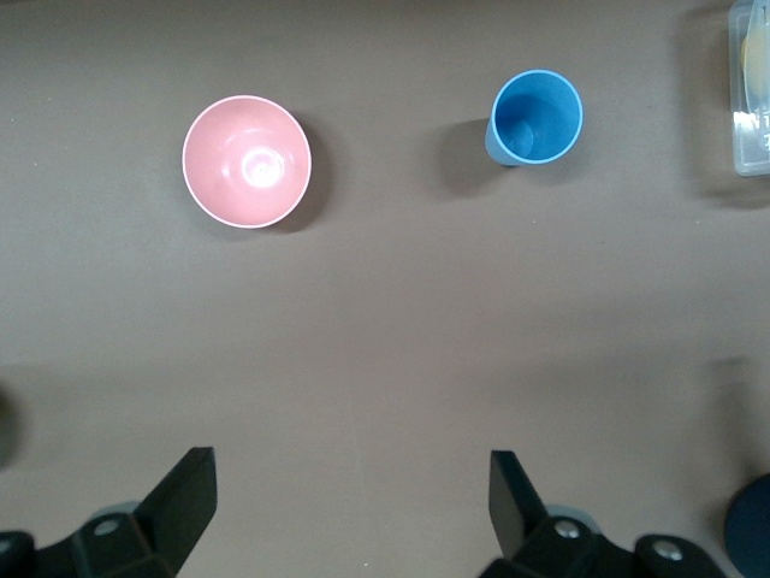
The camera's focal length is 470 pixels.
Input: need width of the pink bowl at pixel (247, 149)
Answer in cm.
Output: The pink bowl at pixel (247, 149): about 13.4 centimetres.
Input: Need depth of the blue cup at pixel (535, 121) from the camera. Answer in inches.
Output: 19.7 inches from the camera.
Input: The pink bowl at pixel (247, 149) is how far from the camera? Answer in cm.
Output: Maybe 52.0 centimetres.
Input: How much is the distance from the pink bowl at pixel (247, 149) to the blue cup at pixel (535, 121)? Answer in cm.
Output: Roughly 31.9 centimetres.
